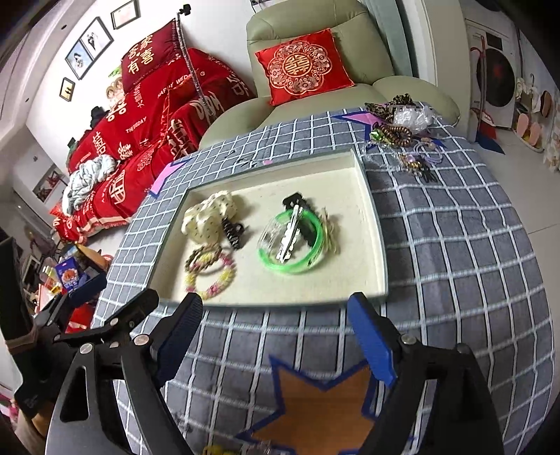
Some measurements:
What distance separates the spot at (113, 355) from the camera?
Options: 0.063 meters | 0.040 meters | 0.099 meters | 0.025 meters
0.063 meters
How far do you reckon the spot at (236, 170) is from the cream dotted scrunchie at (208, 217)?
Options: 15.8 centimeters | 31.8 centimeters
15.8 centimeters
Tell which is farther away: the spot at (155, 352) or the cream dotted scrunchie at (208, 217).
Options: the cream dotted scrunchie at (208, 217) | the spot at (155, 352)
the cream dotted scrunchie at (208, 217)
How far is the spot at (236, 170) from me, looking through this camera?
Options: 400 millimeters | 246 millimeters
400 millimeters
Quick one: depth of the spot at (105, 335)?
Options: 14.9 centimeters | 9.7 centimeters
9.7 centimeters
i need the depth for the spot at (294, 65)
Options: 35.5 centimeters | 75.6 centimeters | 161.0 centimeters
75.6 centimeters
